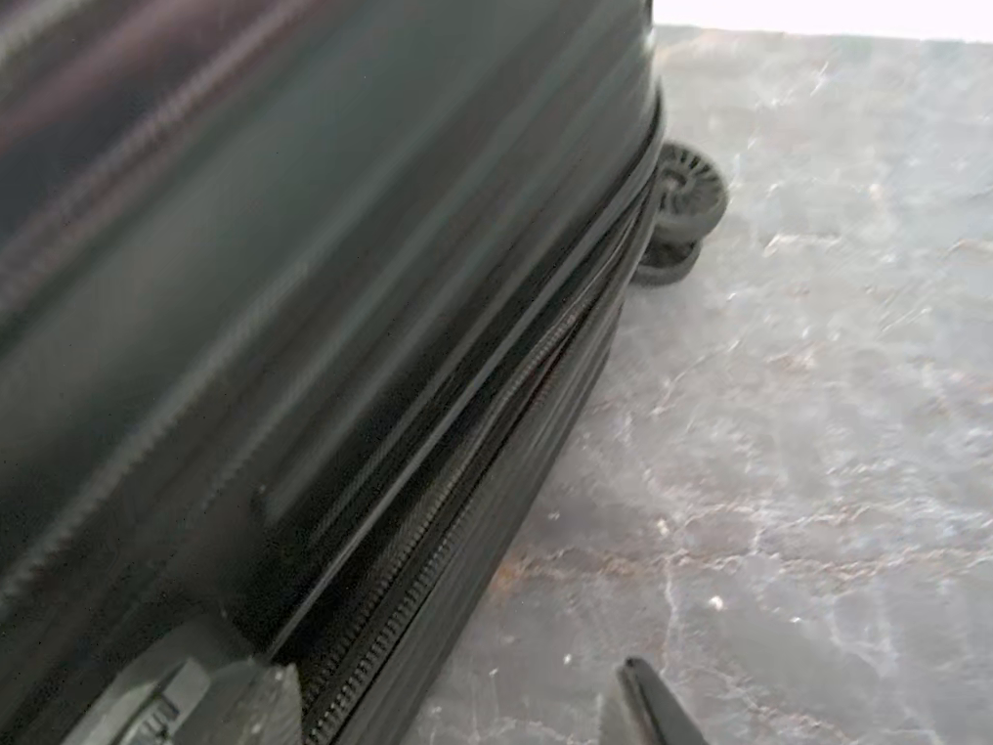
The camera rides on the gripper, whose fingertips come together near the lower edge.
### From the wrist camera view, how far is the small wheel at (691, 210) from the fingertips, in centimeters? Answer in JSON.
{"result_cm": 28.0}

